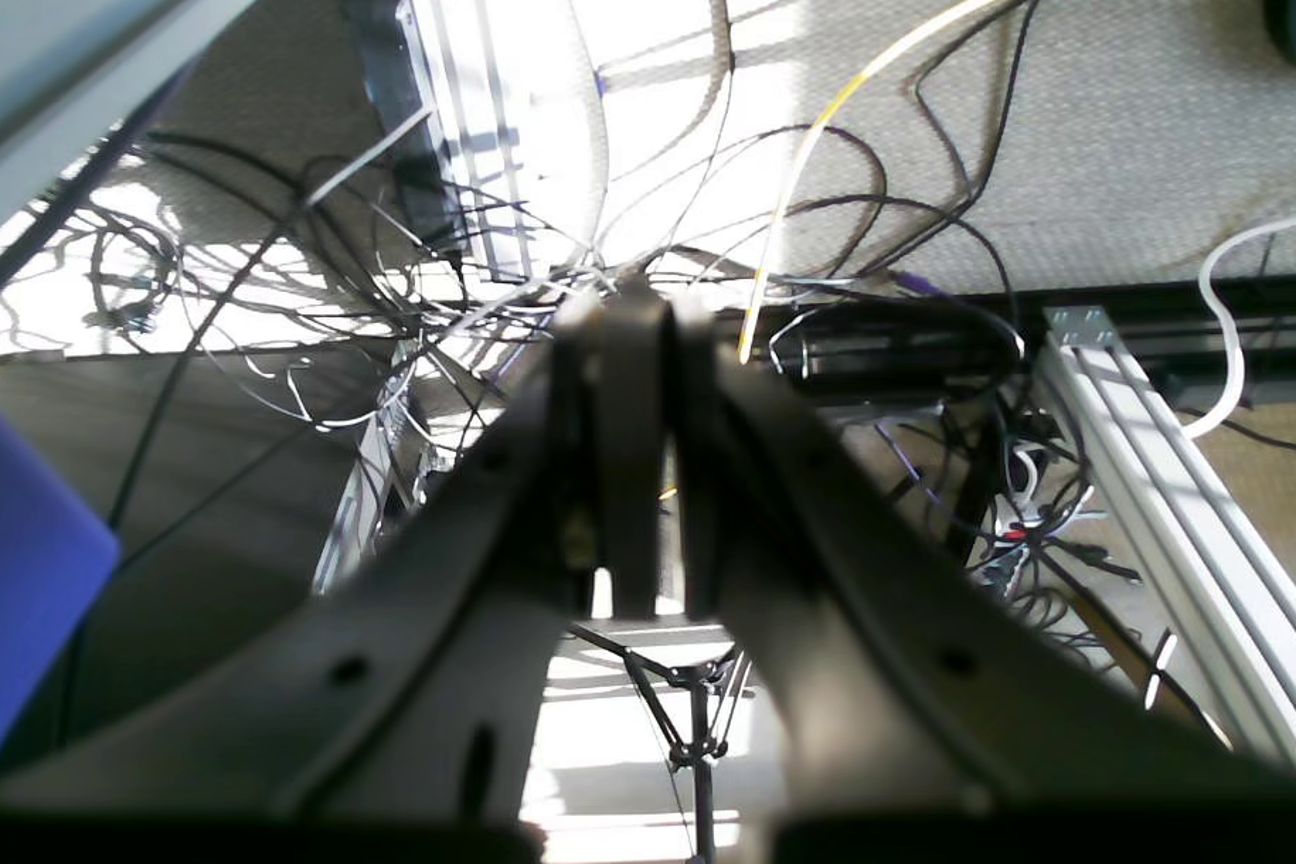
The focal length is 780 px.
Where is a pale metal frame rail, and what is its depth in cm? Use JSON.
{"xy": [1150, 472], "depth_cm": 61.3}
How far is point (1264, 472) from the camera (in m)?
1.001
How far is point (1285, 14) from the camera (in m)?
0.573
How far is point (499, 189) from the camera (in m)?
0.657
